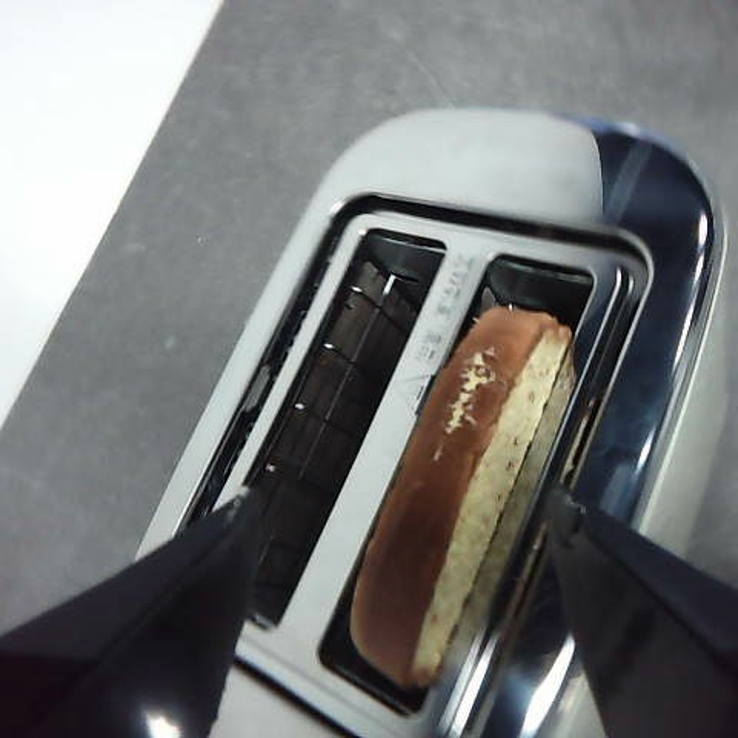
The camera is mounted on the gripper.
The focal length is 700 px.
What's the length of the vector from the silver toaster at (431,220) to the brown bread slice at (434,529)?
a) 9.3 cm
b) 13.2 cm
b
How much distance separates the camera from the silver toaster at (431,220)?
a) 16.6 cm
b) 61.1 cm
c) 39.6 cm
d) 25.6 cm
d
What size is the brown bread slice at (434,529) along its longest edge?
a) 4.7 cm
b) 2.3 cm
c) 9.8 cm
c
